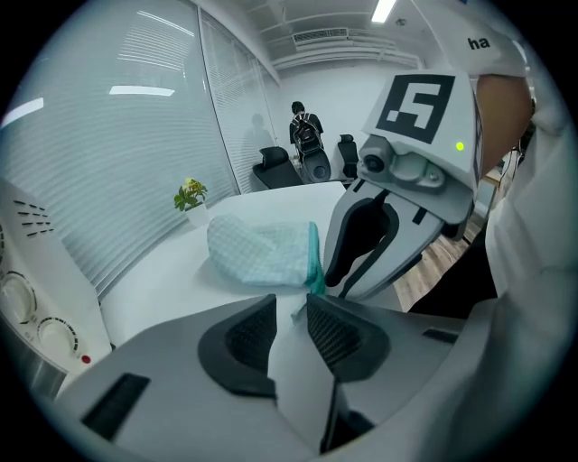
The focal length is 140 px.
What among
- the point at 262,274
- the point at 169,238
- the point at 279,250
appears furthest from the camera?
the point at 169,238

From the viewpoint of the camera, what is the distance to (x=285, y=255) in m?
0.188

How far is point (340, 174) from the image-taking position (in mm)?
2740

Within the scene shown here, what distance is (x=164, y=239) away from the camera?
0.372m

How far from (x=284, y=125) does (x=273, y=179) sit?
1.714 metres

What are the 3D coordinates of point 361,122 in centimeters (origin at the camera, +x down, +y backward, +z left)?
(-219.3, -214.9, -146.9)

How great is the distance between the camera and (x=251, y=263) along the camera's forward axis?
0.189m

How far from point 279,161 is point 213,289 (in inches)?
48.30

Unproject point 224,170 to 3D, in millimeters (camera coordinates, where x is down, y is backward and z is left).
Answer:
(-356, -731, 391)

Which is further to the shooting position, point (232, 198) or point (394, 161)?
point (232, 198)

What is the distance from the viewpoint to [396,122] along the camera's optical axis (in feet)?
0.232

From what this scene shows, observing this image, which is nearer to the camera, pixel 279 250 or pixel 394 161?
pixel 394 161

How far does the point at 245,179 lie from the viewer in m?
0.941

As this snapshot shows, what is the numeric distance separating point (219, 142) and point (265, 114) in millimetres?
1022

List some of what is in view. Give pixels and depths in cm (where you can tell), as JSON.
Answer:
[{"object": "small potted plant", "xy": [190, 195], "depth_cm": 36.7}, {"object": "person", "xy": [305, 133]}]

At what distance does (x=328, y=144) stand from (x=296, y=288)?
121.37 inches

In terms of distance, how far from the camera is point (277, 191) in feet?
1.881

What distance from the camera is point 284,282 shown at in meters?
0.160
